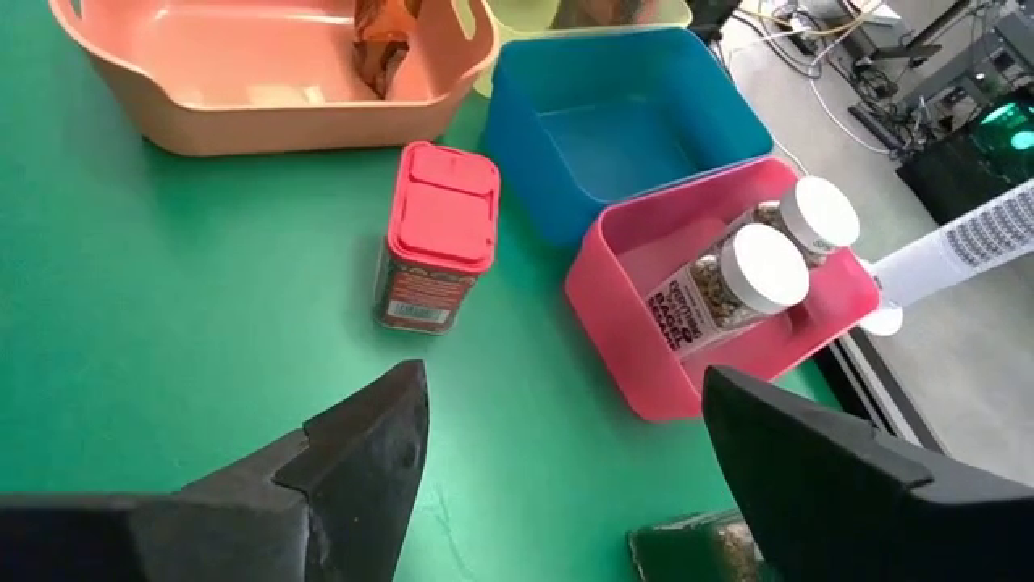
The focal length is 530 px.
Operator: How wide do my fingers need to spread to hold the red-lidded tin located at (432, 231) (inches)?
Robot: I'd say 1.9 inches.
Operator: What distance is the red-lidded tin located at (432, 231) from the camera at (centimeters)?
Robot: It's roughly 23.0 centimeters from the lens.
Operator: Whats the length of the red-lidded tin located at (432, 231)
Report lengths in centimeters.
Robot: It measures roughly 10.0 centimeters.
